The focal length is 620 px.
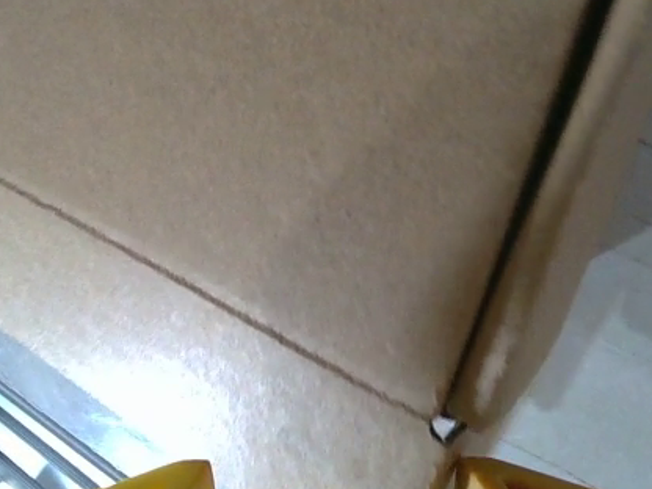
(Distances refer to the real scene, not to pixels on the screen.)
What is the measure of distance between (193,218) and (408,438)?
1.68 inches

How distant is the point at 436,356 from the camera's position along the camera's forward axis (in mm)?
73

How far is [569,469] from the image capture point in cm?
12.5

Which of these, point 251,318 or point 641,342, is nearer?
point 251,318

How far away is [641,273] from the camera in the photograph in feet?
0.353

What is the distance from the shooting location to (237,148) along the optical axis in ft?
0.266

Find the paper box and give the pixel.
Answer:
[267, 118]

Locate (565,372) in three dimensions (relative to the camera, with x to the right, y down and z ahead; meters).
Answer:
(0.047, 0.025, 0.120)

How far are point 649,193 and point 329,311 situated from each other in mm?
62

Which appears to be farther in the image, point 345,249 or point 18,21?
point 18,21

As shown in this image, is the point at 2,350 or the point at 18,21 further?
the point at 2,350

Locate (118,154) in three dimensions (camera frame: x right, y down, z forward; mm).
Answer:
(-32, -14, 95)

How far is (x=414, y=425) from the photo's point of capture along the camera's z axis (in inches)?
3.11

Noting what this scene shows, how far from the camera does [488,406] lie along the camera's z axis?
7.5 centimetres

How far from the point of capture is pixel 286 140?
0.247 feet

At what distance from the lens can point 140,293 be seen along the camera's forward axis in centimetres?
9.9

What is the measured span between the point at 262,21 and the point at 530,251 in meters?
0.040

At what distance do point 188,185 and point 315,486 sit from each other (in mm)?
50
